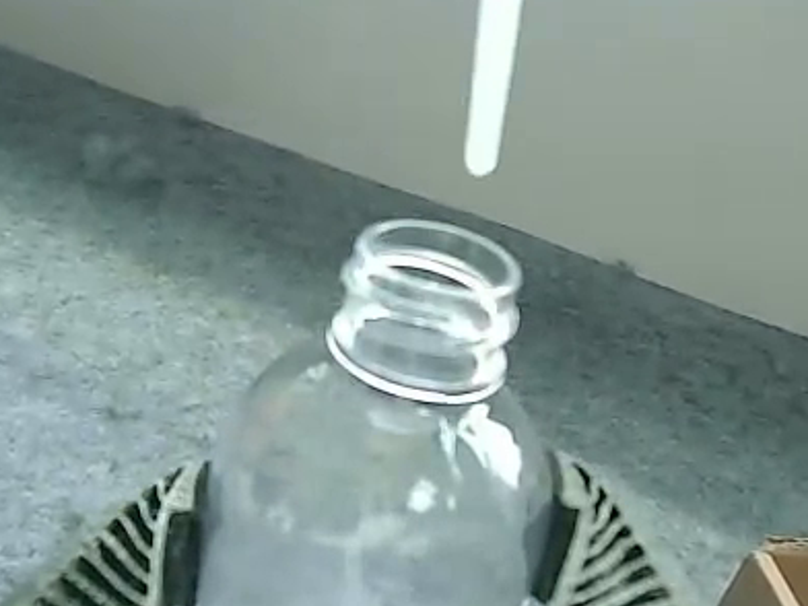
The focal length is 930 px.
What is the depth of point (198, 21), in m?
0.489
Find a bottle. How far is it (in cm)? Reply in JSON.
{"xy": [380, 479], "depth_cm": 10.0}
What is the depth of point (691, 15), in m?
0.404
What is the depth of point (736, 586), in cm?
26.0
